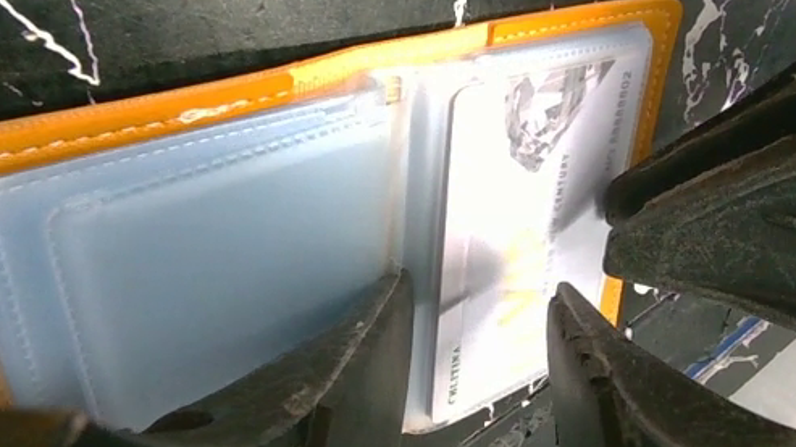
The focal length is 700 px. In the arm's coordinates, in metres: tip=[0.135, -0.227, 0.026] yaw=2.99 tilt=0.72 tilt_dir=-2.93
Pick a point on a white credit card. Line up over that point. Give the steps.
White credit card: pixel (525, 217)
Where the gripper would land: (449, 267)
Offset right in the picture ≈ 0.022 m
Offset up in the picture ≈ 0.004 m
Picture right, in the arm's axes = (cos(yaw), sin(yaw)) = (cos(2.99), sin(2.99)) = (-0.989, 0.151)
Picture up, in the arm's axes = (-sin(yaw), cos(yaw)) = (-0.151, -0.989)
Move = offset right × picture right + offset up × picture up = 0.022 × (-0.989, 0.151) + 0.004 × (-0.151, -0.989) = (-0.022, -0.001) m
Goal = tip + move = (0.135, -0.227) + (-0.022, -0.001) = (0.113, -0.228) m
Length of the move = √((-0.022)² + (-0.001)²) = 0.022 m
Lined up before moving (within 0.02 m)? 0.022 ≥ 0.02, so no
